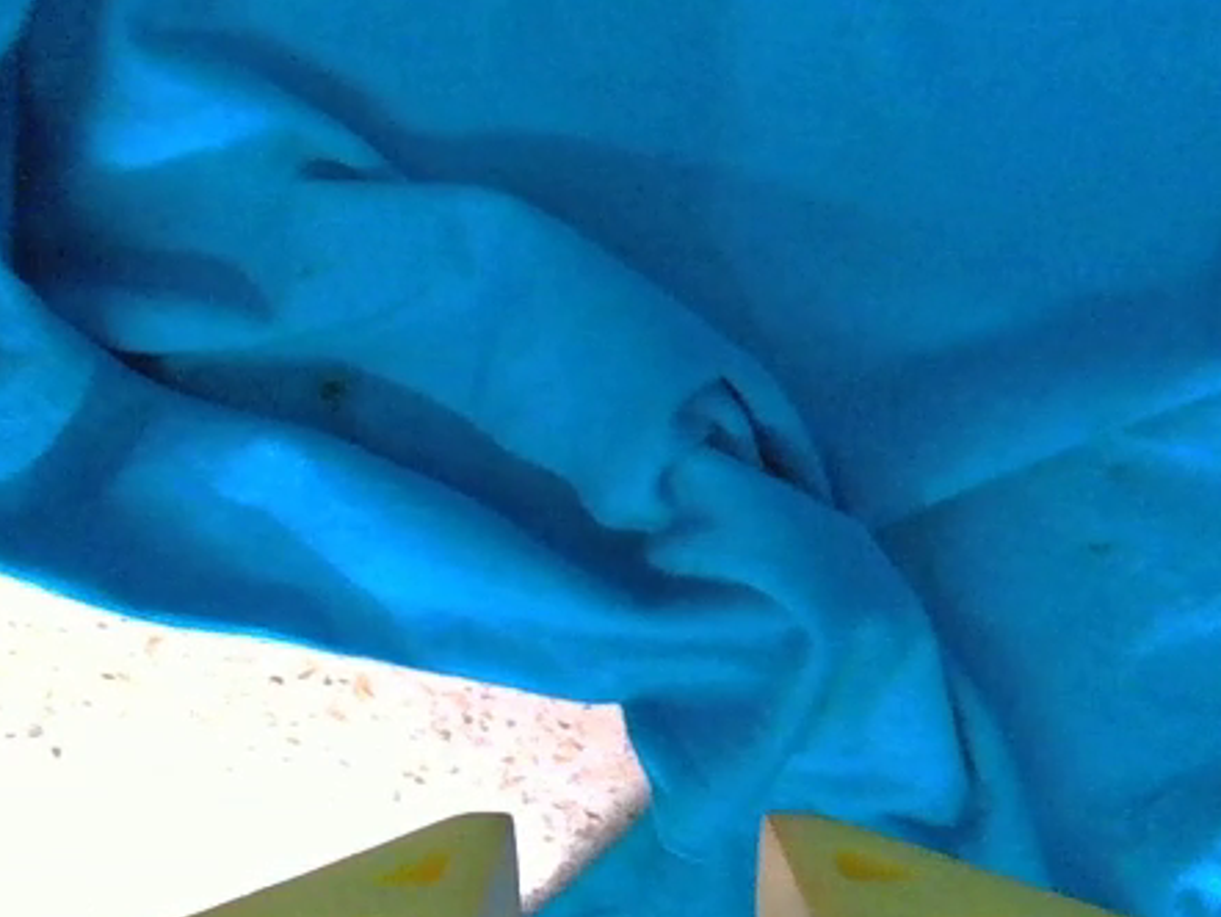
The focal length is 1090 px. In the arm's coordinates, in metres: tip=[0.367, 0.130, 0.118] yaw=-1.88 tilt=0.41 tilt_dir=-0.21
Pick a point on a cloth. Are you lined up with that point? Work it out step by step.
Cloth: at (846, 288)
Where the gripper would land: (657, 636)
Error right in the picture ≈ 0.033 m
Error up in the picture ≈ 0.060 m
Picture right, in the arm's axes = (cos(yaw), sin(yaw)) = (cos(-1.88), sin(-1.88)) = (-0.304, -0.953)
Picture up, in the arm's axes = (-sin(yaw), cos(yaw)) = (0.953, -0.304)
Move = error right · picture right + error up · picture up = 0.033 · (-0.304, -0.953) + 0.060 · (0.953, -0.304) = (0.047, -0.050) m
Goal = tip + move = (0.367, 0.130) + (0.047, -0.050) = (0.414, 0.080) m
Length of the move = √(0.047² + (-0.050)²) = 0.069 m
Lined up (within 0.02 m)? 0.069 ≥ 0.02, so no
